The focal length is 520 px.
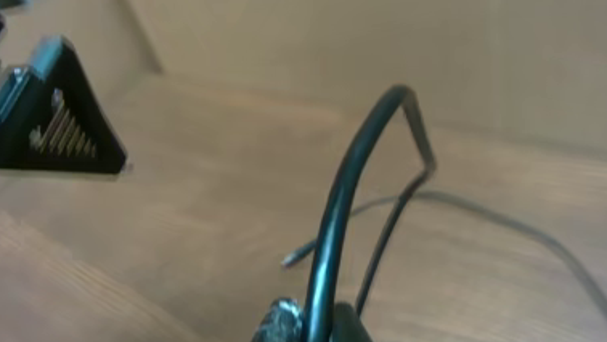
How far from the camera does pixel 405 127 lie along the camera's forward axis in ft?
2.35

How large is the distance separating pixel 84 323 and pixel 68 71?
48.7 centimetres

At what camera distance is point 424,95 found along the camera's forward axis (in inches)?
26.30

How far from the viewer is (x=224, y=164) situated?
0.79 m

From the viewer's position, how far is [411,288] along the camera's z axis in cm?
53.8

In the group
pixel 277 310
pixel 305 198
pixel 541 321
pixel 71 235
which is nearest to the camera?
pixel 277 310

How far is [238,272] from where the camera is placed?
628mm

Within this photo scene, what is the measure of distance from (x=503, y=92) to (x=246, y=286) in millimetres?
372

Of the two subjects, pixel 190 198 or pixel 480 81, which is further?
pixel 190 198

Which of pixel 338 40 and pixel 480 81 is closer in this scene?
pixel 480 81

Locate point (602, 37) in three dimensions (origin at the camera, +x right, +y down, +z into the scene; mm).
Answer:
(289, -128, 481)

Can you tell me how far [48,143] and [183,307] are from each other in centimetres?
40.7

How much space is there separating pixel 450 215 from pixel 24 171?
455 mm

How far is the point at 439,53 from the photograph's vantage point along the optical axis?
1.999 feet

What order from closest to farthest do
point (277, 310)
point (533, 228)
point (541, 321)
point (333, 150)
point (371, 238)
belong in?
point (277, 310) < point (541, 321) < point (533, 228) < point (371, 238) < point (333, 150)

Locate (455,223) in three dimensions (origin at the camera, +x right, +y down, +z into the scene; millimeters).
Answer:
(169, 58, 576)

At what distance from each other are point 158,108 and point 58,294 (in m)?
0.40

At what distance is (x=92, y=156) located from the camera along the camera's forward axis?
10.72 inches

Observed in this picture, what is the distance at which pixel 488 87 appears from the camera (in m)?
0.60

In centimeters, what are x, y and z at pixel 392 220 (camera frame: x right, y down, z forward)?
(10.4, 5.7, 60.5)

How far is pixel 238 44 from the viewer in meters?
0.84

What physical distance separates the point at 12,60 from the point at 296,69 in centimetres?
48.2

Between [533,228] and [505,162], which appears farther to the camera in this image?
[505,162]
